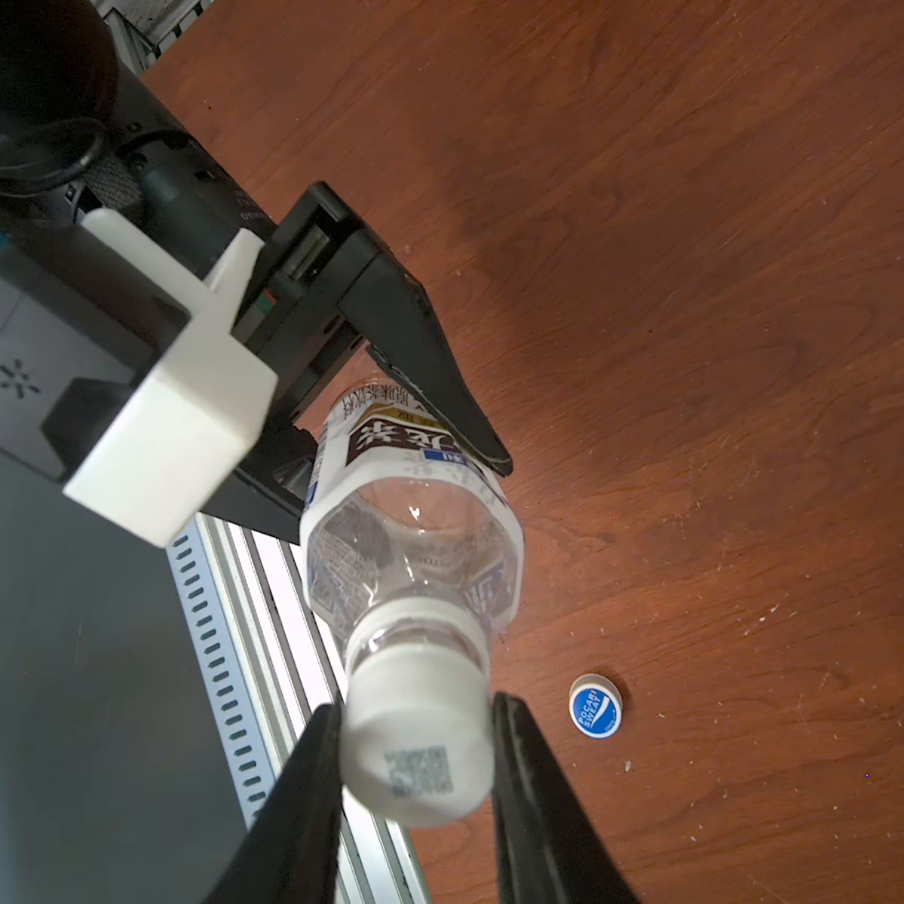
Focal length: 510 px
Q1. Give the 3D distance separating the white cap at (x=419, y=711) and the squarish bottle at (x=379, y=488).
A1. 0.063 meters

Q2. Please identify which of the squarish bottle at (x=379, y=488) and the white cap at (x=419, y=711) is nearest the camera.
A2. the white cap

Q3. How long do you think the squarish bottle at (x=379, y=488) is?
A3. 0.105 meters

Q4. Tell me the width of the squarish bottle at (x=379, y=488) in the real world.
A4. 0.057 meters

